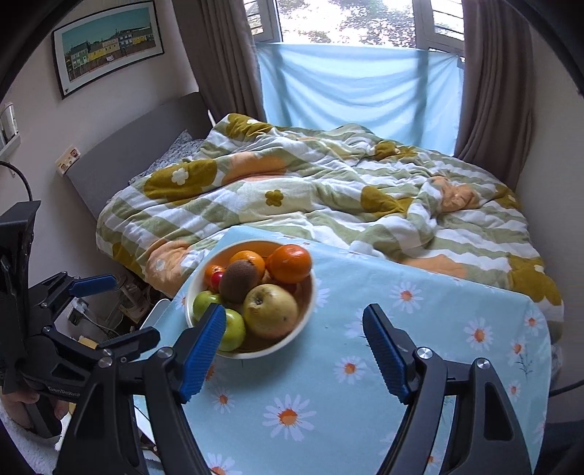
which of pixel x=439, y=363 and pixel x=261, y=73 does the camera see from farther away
Depth comparison of pixel x=439, y=363 and pixel x=261, y=73: the farther is pixel x=261, y=73.

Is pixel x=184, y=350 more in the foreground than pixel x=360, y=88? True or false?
True.

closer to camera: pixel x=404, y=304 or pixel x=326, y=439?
Of pixel x=404, y=304 and pixel x=326, y=439, the lower depth value goes to pixel x=326, y=439.

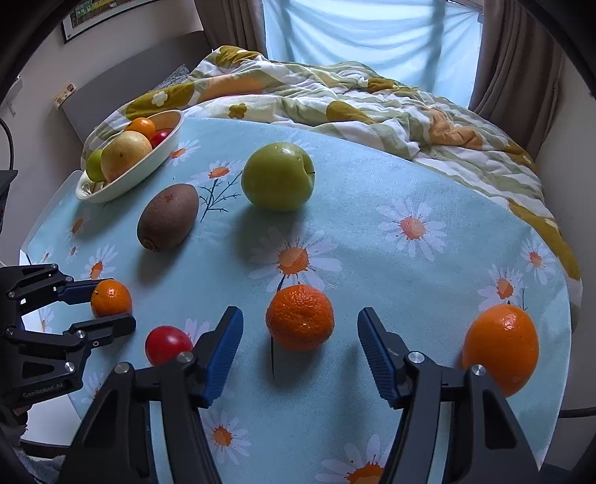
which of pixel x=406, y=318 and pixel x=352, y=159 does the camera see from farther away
Depth comparison of pixel x=406, y=318 and pixel x=352, y=159: the farther is pixel x=352, y=159.

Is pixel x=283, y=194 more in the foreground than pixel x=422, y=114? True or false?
True.

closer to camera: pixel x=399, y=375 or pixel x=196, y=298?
Of pixel x=399, y=375 and pixel x=196, y=298, the lower depth value goes to pixel x=399, y=375.

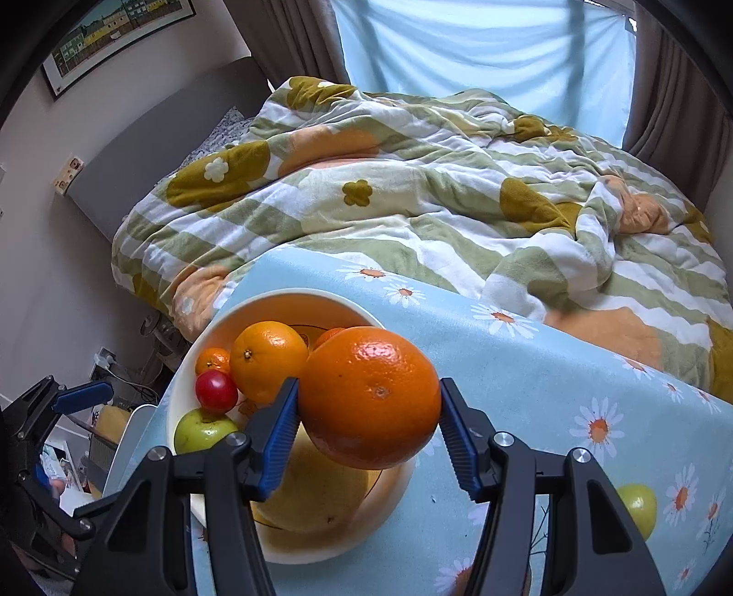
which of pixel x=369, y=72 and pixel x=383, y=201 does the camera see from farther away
Depth comparison of pixel x=369, y=72 and pixel x=383, y=201: the farther is pixel x=369, y=72.

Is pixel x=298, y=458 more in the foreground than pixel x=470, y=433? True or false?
False.

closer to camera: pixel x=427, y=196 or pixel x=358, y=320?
Of pixel x=427, y=196 and pixel x=358, y=320, the lower depth value goes to pixel x=358, y=320.

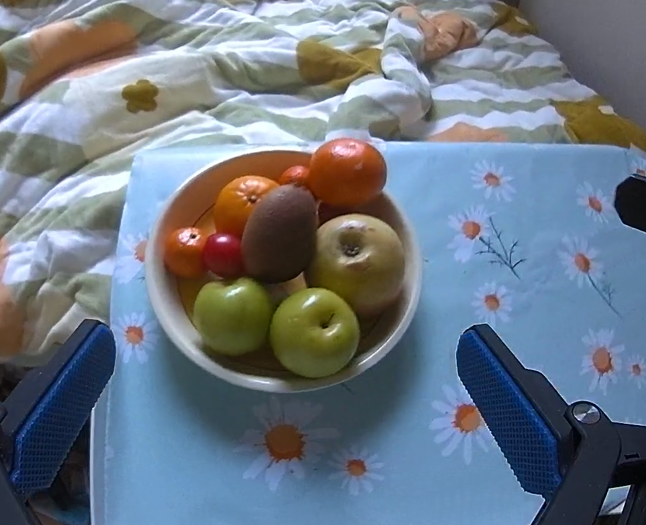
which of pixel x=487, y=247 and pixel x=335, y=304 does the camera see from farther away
Depth comparison of pixel x=487, y=247 and pixel x=335, y=304: the farther is pixel x=487, y=247.

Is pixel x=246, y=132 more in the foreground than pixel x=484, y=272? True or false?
False.

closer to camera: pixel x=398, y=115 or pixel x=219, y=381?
Of pixel x=398, y=115 and pixel x=219, y=381, the lower depth value goes to pixel x=219, y=381.

